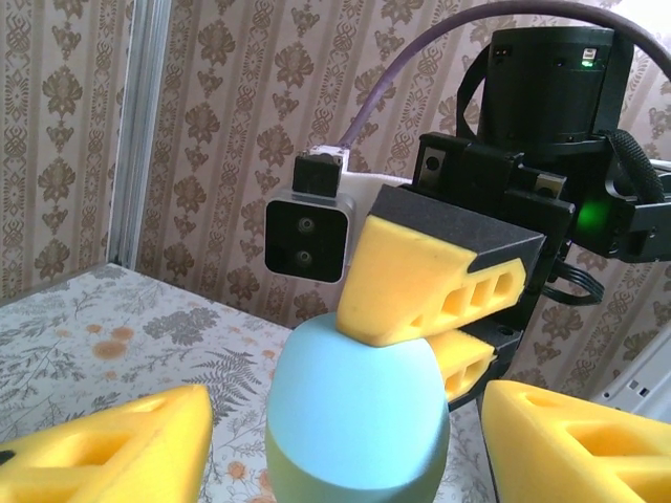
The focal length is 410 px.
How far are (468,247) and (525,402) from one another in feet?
0.147

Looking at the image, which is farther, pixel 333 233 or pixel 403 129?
pixel 403 129

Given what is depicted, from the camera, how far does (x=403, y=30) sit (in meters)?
0.626

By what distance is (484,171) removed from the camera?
0.154m

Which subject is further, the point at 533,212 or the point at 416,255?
the point at 533,212

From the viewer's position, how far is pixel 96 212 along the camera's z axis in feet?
2.423

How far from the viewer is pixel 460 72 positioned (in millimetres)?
626

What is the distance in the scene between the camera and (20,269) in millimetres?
621

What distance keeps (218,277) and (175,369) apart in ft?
0.918

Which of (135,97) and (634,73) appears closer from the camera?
(634,73)

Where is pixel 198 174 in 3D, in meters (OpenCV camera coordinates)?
(-0.261, -0.144, 0.756)

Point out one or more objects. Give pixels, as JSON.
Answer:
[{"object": "purple cable", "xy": [407, 56]}]

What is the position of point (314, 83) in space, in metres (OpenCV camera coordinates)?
(-0.041, -0.279, 0.672)

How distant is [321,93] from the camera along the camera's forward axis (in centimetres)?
67.5

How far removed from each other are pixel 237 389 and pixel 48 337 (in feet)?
0.846

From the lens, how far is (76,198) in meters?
0.679

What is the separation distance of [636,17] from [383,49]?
13.71 inches

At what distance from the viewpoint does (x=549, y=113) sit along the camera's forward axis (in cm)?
19.7
